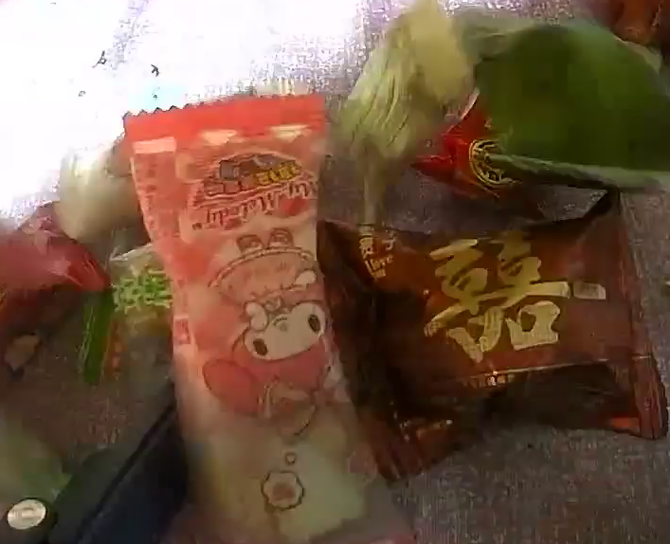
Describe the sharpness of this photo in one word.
Blurry
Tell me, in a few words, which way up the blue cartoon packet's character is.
The packet is pink, not blue; the character is upside down.
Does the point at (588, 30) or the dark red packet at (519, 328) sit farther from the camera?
The point at (588, 30).
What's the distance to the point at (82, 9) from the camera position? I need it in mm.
220 millimeters.
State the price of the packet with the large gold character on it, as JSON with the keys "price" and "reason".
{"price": null, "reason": "The price can't be told from the photo."}
